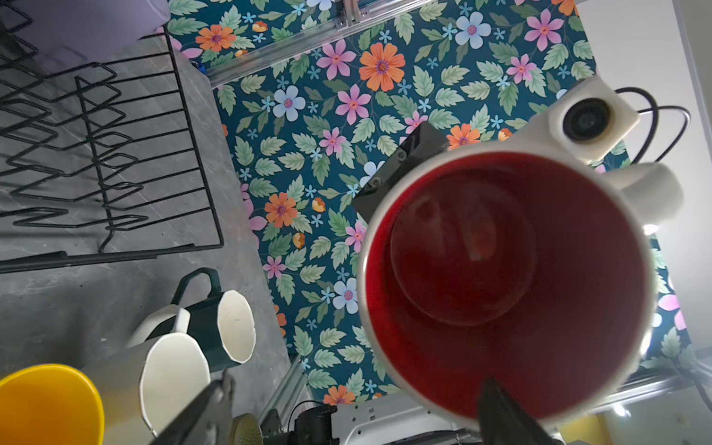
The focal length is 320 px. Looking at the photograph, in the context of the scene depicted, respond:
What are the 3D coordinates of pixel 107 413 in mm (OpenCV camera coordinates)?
(-187, 134, 240)

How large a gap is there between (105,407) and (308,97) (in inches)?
29.13

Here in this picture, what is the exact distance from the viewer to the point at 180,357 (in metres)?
0.306

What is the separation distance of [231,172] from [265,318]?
335mm

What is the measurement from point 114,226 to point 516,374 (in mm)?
443

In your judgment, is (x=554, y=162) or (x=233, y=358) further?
(x=233, y=358)

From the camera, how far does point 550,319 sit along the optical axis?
0.396 feet

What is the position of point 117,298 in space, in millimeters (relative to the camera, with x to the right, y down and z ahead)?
(-276, 82, 369)

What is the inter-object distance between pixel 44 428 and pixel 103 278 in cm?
17.1

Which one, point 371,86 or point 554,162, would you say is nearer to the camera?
point 554,162

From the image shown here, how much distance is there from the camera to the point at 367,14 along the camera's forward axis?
789 millimetres

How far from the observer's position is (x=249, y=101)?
843 mm

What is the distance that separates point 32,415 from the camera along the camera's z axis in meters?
0.222

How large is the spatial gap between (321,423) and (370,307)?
0.476 metres

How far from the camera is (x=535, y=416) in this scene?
0.253 feet

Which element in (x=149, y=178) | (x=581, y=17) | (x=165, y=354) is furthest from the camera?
(x=581, y=17)

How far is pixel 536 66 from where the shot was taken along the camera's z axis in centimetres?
78.5

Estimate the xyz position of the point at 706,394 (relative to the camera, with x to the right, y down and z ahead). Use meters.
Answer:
(0.763, 0.348, 0.690)

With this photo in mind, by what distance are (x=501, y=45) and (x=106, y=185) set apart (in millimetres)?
876

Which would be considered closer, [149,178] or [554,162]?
[554,162]

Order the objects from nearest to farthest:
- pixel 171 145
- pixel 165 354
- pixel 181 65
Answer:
1. pixel 165 354
2. pixel 171 145
3. pixel 181 65

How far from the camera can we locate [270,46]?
81.0 cm

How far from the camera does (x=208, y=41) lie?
0.717m
